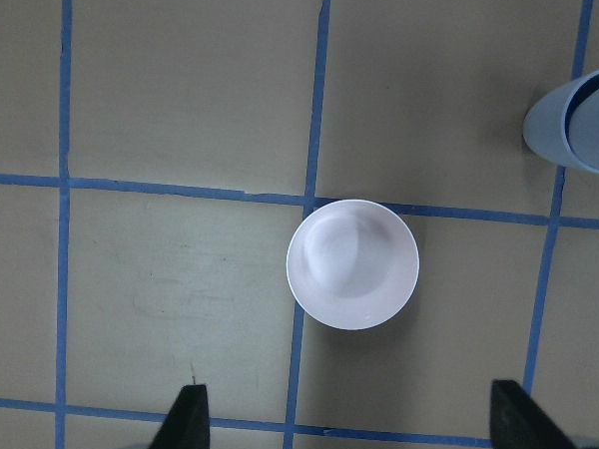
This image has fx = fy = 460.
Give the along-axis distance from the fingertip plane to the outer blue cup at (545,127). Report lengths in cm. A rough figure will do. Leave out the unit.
23
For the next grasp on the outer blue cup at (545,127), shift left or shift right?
right
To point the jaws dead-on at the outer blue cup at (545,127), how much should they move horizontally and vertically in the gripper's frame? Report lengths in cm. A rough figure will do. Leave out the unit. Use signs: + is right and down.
(18, -11)
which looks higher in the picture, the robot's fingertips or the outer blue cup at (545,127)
the outer blue cup at (545,127)
